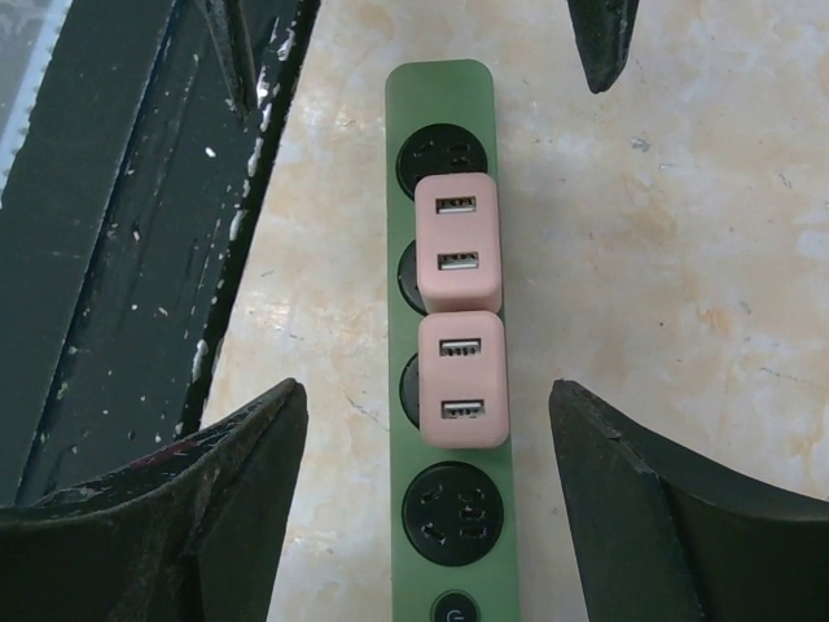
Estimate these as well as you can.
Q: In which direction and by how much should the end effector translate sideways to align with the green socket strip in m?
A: 0.002 meters to the right.
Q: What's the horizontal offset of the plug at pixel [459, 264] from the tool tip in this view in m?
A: 0.008 meters to the right.
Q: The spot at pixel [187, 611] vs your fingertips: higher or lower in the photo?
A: Lower.
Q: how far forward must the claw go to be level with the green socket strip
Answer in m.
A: 0.139 meters.
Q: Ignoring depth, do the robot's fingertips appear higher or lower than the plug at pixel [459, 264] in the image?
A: Lower.
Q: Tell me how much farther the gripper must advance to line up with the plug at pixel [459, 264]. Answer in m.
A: 0.042 meters.
